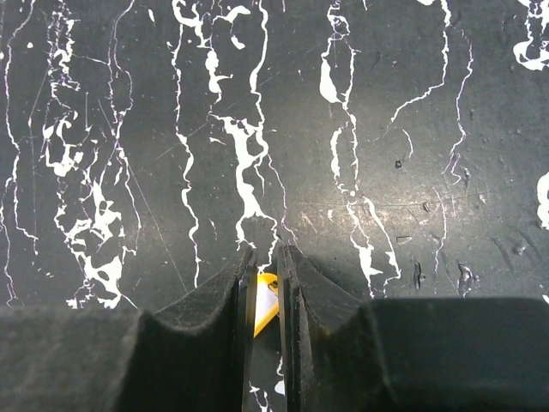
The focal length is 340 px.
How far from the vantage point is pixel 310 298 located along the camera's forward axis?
3.48 inches

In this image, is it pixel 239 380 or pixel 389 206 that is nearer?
pixel 239 380

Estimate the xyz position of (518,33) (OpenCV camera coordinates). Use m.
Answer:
(0.123, -0.089, 0.169)

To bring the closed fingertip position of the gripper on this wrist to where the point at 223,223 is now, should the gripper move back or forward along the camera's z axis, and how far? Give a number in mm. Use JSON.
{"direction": "forward", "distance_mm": 44}

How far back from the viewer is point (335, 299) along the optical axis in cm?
8.6

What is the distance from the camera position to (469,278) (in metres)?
0.160

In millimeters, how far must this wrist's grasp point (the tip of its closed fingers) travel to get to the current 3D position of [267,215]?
41

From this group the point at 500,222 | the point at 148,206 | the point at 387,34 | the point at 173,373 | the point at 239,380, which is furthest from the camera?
the point at 148,206

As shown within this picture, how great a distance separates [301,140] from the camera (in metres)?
0.189

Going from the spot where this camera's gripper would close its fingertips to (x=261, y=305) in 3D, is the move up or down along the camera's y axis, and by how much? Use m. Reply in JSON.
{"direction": "down", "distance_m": 0.035}

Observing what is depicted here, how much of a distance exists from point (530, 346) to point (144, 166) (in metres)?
0.212

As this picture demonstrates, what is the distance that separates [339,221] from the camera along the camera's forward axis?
0.178 m

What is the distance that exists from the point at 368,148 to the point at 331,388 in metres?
0.140

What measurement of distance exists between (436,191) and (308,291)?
10.8 centimetres

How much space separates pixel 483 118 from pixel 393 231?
0.073m

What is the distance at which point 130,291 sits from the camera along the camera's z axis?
202 mm

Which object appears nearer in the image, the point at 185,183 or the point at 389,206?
the point at 389,206

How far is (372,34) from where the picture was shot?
187 mm

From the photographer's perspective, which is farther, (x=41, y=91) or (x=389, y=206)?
(x=41, y=91)

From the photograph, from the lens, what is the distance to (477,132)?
0.550 feet

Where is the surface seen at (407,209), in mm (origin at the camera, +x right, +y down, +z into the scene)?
(67, 0, 171)

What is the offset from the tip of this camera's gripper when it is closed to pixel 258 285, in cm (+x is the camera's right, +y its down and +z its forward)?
(-0.1, 2.4, 3.3)

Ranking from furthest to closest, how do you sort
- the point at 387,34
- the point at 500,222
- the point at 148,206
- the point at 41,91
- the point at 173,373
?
1. the point at 41,91
2. the point at 148,206
3. the point at 387,34
4. the point at 500,222
5. the point at 173,373

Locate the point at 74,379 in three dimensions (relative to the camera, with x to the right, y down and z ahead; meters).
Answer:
(-0.018, 0.015, 0.030)

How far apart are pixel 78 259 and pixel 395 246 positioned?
19.2cm

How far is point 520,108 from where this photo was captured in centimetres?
16.4

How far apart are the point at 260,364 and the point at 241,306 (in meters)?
0.087
